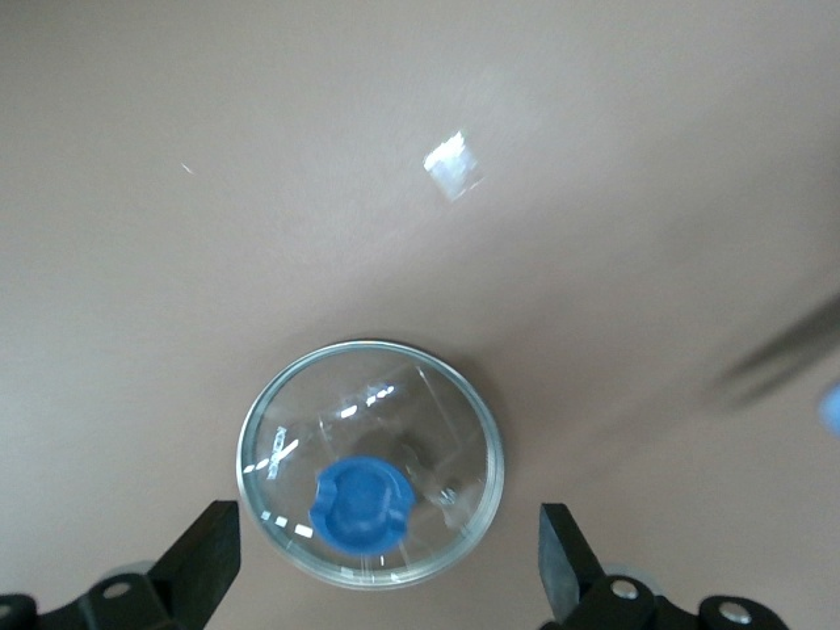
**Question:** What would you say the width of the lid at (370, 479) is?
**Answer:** 0.170 m.

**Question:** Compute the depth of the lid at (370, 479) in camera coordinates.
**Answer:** 0.275 m.

